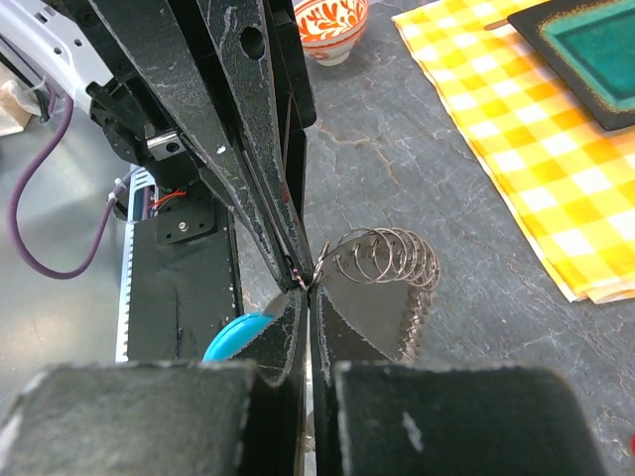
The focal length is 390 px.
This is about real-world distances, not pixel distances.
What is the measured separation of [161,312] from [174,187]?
150mm

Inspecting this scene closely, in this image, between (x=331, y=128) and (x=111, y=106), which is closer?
(x=111, y=106)

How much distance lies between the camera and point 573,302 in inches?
12.03

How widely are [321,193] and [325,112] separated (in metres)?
0.13

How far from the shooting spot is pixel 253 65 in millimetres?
120

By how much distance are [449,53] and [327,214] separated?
0.882 feet

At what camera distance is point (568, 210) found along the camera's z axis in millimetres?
339

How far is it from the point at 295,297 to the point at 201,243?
1.048 ft

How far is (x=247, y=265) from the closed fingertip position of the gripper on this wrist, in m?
0.26

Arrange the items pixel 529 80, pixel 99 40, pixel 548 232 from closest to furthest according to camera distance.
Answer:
pixel 99 40 < pixel 548 232 < pixel 529 80

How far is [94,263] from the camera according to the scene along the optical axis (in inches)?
17.81

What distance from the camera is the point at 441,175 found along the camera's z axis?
0.40m

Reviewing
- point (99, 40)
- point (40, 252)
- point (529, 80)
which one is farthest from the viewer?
point (40, 252)

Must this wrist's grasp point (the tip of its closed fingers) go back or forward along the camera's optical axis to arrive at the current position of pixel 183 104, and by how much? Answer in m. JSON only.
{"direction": "back", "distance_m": 0.028}

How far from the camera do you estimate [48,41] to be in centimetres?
32.8

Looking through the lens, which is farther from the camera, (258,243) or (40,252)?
(40,252)

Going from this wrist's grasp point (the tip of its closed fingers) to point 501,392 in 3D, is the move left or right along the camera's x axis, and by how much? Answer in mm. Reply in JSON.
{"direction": "right", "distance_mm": 17}

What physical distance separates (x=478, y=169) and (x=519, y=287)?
131mm

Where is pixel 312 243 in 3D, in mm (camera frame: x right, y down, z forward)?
(-4, 4, 395)

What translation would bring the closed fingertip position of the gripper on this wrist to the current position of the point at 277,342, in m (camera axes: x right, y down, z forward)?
(-0.007, 0.003, -0.059)

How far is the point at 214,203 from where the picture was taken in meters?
0.45

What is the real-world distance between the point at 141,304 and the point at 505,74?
477 millimetres

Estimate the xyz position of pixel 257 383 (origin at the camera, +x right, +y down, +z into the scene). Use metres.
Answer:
(-0.006, 0.014, 0.037)

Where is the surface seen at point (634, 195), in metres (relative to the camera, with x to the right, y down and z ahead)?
(0.277, -0.038, 0.334)

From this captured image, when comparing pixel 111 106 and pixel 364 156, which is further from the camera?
pixel 364 156

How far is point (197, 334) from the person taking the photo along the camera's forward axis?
369 mm

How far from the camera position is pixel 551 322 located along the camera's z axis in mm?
302
